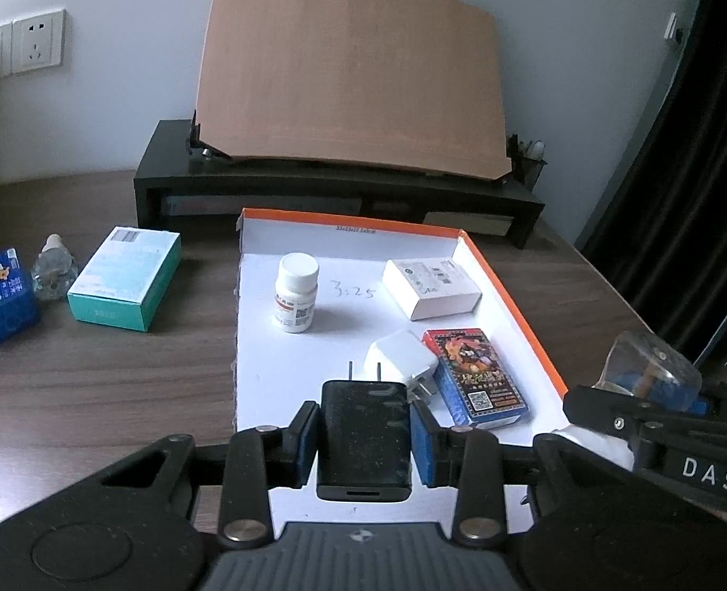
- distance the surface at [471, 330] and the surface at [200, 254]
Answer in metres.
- around 0.270 metres
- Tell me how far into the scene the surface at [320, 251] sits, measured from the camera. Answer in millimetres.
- around 403 millimetres
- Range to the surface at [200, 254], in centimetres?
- around 37.6 centimetres
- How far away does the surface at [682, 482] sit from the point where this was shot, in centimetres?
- around 8.1 centimetres
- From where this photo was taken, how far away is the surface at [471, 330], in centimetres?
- around 34.1 centimetres
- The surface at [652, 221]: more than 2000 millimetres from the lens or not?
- no
